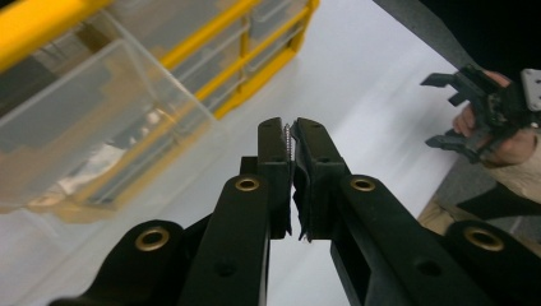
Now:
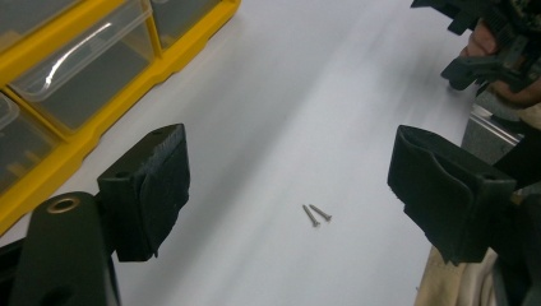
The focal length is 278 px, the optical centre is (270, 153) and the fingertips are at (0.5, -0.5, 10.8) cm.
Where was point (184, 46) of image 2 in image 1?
[256, 83]
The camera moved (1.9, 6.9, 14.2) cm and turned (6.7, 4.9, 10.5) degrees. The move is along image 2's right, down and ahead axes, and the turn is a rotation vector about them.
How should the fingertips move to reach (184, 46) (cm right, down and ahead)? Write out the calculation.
Match in image 1: (256, 83)
Lens distortion: small
Corrected for the turn = (256, 83) rotated by (-6.7, -4.9, -10.5) degrees = (223, 122)
Parallax in y = 122 − 46 = 76 px
Pixels from centre = 122 − 153 = -31 px
Depth = (focal length × move down − pixels from centre × move ahead) ÷ parallax = (278 × 6.9 − (-31) × 14.2) ÷ 76 = (1918.2 − (-440.2)) ÷ 76 = 2358.4 ÷ 76 = 31.0 cm
Right of the camera = (x − centre x) × depth ÷ focal length = (184 − 270) × 31.0 ÷ 278 = -9.6 cm
Down from the camera = (y − centre y) × depth ÷ focal length = (46 − 153) × 31.0 ÷ 278 = -11.9 cm
Offset = (right, down, depth) − fingertips = (-9.6, -11.9, 31.0) − (0.5, -0.5, 10.8) = (-10.1, -11.4, 20.2) cm
Between the fingers? no
